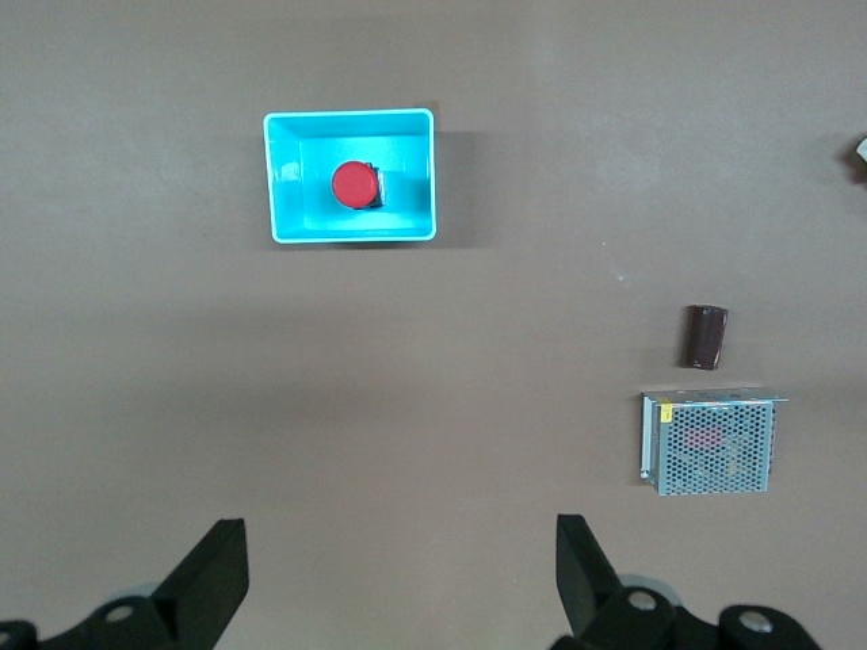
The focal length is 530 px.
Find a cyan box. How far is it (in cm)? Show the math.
Pixel: (285, 188)
Opposite edges: (268, 179), (435, 174)
Size in the image = sqrt((435 - 268)**2 + (179 - 174)**2) = 167 px
Real size ~ 15.6 cm
Depth = focal length * real size / size in the image = 530 * 15.6 / 167 = 49.5 cm
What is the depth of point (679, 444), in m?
0.523
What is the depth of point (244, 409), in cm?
56.8
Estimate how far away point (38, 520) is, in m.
0.603
